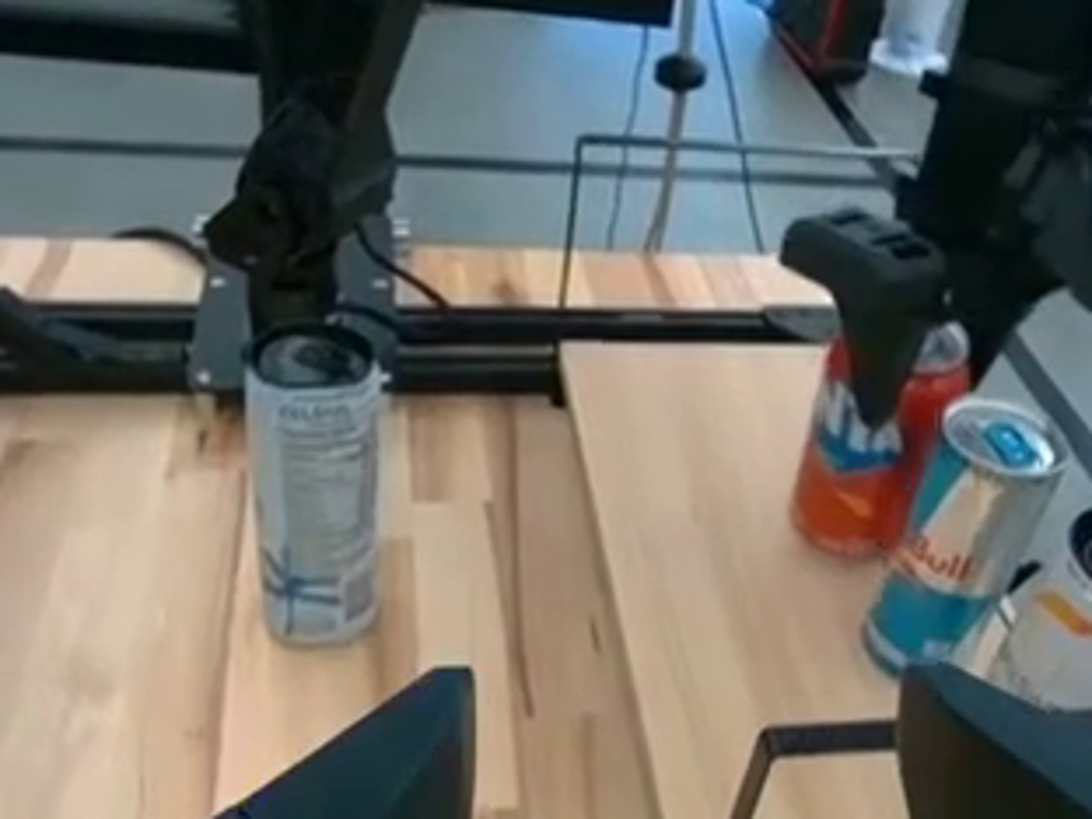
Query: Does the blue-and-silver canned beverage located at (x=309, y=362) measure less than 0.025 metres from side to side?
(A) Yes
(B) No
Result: (B)
